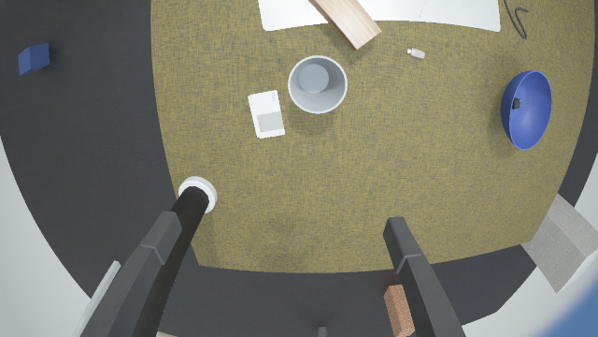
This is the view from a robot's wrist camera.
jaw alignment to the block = right by 8.2 centimeters, up by 12.5 centimeters
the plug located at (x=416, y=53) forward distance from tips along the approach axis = 33.2 centimeters
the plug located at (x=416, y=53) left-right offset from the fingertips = right by 22.0 centimeters
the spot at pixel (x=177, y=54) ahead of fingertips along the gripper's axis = 33.3 centimeters
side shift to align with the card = left by 5.3 centimeters
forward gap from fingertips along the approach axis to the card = 33.1 centimeters
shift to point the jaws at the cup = right by 3.8 centimeters, up by 1.3 centimeters
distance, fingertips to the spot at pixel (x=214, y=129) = 37.2 centimeters
